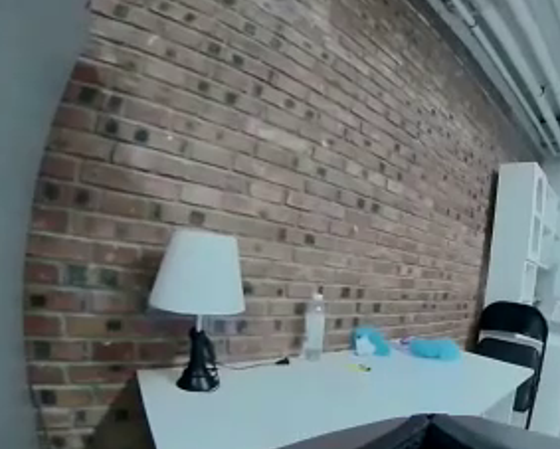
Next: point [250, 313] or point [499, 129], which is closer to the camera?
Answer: point [250, 313]
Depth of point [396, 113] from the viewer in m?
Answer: 1.204
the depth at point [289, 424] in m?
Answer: 0.546
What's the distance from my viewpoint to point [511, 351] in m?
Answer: 1.203
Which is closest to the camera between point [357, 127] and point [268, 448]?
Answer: point [268, 448]
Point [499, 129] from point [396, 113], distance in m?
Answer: 1.151
